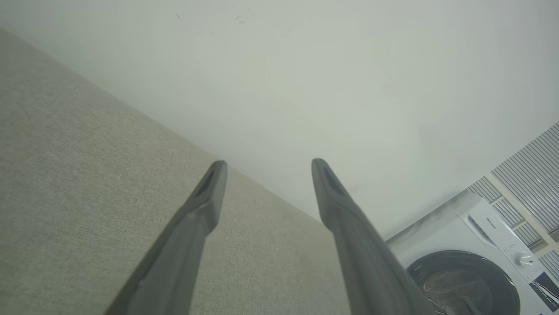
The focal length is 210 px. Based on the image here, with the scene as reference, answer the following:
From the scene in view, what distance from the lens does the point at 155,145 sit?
35.0cm

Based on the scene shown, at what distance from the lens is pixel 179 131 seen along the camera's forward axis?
610 mm

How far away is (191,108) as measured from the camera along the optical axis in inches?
22.95

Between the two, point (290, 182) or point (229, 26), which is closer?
point (229, 26)

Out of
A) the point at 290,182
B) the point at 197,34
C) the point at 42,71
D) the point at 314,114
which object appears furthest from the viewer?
the point at 290,182

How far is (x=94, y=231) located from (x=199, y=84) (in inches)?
17.22

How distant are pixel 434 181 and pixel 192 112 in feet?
3.58

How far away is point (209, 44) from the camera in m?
0.51

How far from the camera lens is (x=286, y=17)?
0.52 meters

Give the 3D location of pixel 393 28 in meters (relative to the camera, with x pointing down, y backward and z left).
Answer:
(-0.341, -0.579, -0.324)

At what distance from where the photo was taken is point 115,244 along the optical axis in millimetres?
202

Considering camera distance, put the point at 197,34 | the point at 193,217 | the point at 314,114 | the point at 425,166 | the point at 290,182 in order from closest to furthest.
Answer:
the point at 193,217 → the point at 197,34 → the point at 314,114 → the point at 290,182 → the point at 425,166

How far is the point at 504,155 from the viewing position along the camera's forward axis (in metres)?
0.99

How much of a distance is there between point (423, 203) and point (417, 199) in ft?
0.24

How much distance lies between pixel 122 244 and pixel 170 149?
19.3cm

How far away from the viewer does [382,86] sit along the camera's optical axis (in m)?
0.67

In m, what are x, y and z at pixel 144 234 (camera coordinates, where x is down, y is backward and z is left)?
(0.092, -0.229, 0.145)

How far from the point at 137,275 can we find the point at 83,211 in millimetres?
209

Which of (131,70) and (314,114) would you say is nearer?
(131,70)

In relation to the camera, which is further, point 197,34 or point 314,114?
point 314,114

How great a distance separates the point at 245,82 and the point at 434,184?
1.00 meters

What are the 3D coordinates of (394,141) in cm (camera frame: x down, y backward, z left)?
(-3.7, -80.3, -44.5)

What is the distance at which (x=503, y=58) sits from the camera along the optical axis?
2.305 feet
